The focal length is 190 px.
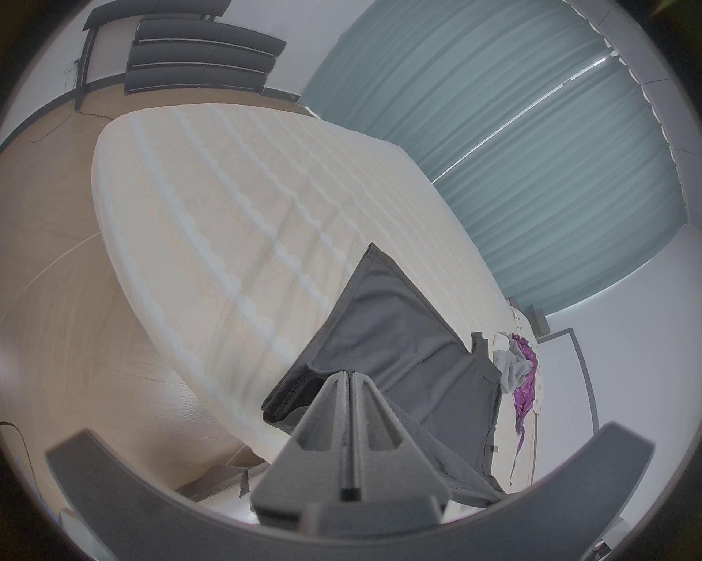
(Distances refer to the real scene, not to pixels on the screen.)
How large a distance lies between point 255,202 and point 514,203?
1.831 meters

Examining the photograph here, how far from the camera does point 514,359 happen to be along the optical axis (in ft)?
1.744

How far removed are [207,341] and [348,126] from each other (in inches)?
85.21

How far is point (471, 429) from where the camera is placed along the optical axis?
12.09 inches

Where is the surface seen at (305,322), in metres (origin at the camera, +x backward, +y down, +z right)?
(-0.210, 0.047, -0.050)

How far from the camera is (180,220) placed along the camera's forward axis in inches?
6.15

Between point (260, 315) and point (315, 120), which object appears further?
point (315, 120)

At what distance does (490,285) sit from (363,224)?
1079mm

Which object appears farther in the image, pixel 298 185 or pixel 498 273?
pixel 498 273

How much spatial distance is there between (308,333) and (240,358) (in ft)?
0.256

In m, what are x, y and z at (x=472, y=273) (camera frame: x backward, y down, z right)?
(-0.778, -0.035, 0.559)

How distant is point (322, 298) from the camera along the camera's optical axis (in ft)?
0.780

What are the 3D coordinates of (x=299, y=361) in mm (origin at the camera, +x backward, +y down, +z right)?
(-182, 82, -52)

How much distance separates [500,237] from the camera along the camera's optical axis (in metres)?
1.364

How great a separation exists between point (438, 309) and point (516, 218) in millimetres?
1551

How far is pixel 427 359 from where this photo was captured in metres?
0.300

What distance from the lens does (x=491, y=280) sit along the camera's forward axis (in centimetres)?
112.4

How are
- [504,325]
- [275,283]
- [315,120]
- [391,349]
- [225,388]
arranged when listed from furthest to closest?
[504,325] > [315,120] > [391,349] > [275,283] > [225,388]

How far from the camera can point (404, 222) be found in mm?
510

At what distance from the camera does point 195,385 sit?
0.123 m

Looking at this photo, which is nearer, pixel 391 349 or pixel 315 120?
pixel 391 349

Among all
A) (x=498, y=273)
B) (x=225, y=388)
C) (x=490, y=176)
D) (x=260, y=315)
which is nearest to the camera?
(x=225, y=388)

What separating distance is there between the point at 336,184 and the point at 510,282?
6.368ft
